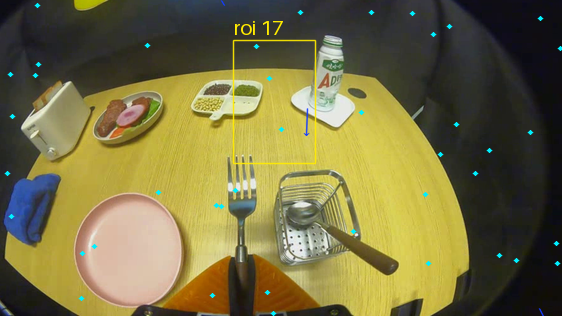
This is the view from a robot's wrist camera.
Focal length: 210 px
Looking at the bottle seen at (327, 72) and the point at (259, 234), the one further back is the bottle seen at (327, 72).
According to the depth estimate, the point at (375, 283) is 8.7 in from the camera.
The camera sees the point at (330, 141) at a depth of 15.9 in.
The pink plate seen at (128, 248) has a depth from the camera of 8.4 in.
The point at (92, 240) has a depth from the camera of 7.8 in.
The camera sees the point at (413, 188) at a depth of 13.5 in.
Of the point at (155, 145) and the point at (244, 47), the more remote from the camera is the point at (244, 47).
